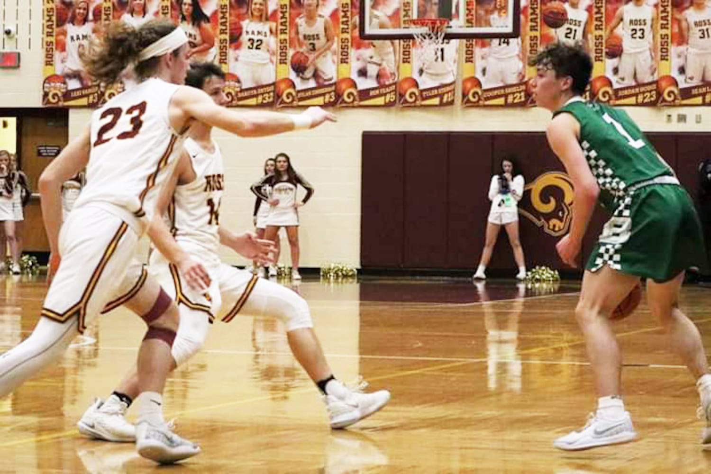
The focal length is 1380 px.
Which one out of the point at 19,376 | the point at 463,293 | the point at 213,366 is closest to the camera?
the point at 19,376

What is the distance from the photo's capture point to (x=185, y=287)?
6227 millimetres

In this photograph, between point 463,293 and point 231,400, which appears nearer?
point 231,400

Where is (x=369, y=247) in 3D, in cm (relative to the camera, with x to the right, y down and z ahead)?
(23, 18, 2311)

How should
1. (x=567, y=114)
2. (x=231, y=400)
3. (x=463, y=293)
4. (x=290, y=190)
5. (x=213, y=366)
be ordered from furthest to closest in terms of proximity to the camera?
(x=290, y=190) > (x=463, y=293) > (x=213, y=366) > (x=231, y=400) > (x=567, y=114)

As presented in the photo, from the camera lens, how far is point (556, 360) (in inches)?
383

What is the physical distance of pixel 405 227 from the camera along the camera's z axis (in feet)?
75.6

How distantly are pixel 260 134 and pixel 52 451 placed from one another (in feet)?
5.50

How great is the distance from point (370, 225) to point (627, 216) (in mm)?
17235

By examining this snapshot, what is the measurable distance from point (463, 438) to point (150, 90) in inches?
83.3

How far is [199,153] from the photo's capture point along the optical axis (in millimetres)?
6383

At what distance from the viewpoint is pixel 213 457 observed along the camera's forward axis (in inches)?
222

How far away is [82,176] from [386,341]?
44.7 ft

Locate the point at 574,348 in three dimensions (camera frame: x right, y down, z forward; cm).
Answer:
(169, 86, 1066)

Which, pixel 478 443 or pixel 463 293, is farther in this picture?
pixel 463 293

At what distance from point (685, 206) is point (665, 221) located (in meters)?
0.16

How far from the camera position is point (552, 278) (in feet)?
72.0

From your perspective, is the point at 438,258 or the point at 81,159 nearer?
the point at 81,159

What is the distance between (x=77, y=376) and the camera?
332 inches

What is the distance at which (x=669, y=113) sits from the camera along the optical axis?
2197cm

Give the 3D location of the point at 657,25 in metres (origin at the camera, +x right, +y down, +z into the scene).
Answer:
(4.75, -3.32, 21.80)

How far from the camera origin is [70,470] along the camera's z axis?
5297 mm

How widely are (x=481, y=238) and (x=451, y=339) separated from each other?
11383mm
